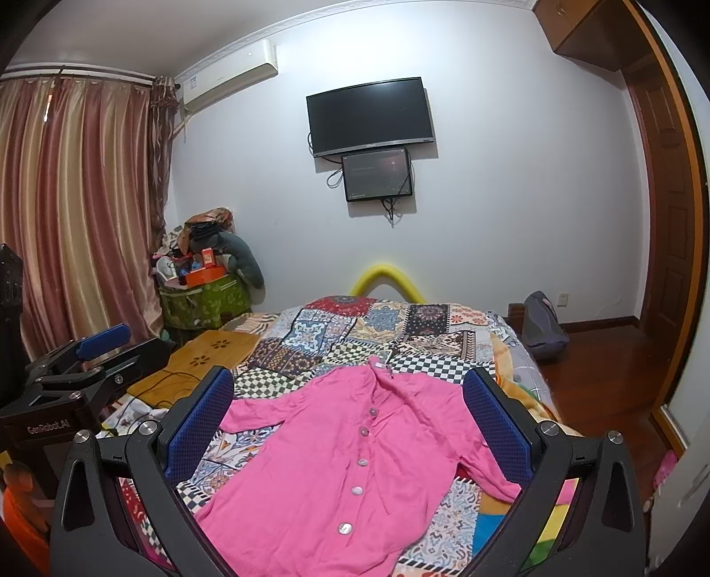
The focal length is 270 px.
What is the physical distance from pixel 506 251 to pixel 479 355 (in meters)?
1.181

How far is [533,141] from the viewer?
120.9 centimetres

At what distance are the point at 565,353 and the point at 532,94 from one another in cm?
167.5

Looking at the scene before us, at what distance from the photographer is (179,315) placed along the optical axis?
168.8cm

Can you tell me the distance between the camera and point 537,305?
4.524 feet

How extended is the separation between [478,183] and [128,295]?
2.354 m

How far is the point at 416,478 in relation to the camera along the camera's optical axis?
30.1 centimetres

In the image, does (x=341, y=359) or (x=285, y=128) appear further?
(x=285, y=128)

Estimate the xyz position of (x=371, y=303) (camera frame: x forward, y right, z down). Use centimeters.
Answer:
(104.4, 9.3, 3.4)

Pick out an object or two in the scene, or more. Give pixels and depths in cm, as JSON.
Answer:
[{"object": "dark bag", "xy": [544, 329], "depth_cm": 124.1}]

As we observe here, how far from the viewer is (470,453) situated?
0.328 metres

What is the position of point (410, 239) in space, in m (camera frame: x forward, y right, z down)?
(1.624, 0.388, -0.333)

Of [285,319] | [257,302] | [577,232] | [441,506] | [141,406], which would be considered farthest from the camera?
[257,302]

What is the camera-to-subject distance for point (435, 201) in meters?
1.514

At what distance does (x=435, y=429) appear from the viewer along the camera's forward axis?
0.382 m

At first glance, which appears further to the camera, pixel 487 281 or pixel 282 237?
pixel 282 237

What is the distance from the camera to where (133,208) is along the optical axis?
1.511m

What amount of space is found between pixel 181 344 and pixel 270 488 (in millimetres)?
1872
